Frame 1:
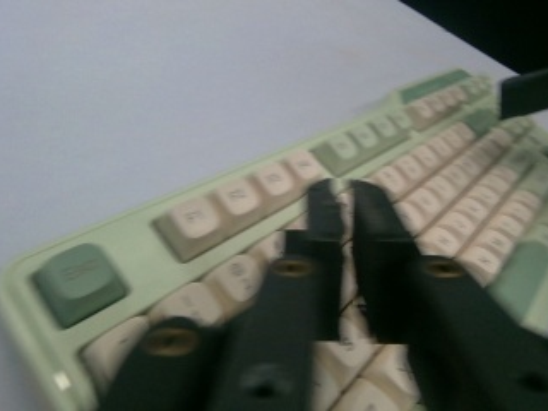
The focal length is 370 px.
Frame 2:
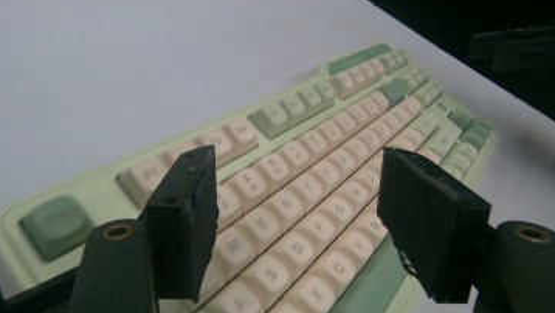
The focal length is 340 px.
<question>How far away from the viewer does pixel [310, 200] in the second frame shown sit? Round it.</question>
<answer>Pixel [310, 200] in the second frame shown lies at roughly 0.17 metres from the camera.</answer>
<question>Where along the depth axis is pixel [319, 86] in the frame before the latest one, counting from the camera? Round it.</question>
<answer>Relative to the camera, pixel [319, 86] in the frame before the latest one sits at a depth of 0.30 metres.</answer>
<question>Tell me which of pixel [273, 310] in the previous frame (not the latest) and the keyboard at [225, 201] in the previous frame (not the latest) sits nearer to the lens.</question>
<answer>Of the keyboard at [225, 201] in the previous frame (not the latest) and pixel [273, 310] in the previous frame (not the latest), the one nearer the lens is pixel [273, 310] in the previous frame (not the latest).</answer>
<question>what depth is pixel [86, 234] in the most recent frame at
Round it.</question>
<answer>The camera is separated from pixel [86, 234] in the most recent frame by 0.12 metres.</answer>
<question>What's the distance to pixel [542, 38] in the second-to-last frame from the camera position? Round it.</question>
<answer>The camera's distance to pixel [542, 38] in the second-to-last frame comes out to 0.54 metres.</answer>
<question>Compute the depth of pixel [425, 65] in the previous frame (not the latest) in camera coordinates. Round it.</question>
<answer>Along the camera's viewing axis, pixel [425, 65] in the previous frame (not the latest) is 0.39 metres out.</answer>
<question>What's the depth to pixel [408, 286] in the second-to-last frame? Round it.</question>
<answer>From the lens, pixel [408, 286] in the second-to-last frame is about 0.07 metres away.</answer>
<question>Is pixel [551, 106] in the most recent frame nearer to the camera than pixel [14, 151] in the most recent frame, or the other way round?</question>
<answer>Comparing pixel [14, 151] in the most recent frame and pixel [551, 106] in the most recent frame, the smaller distance from the camera belongs to pixel [14, 151] in the most recent frame.</answer>
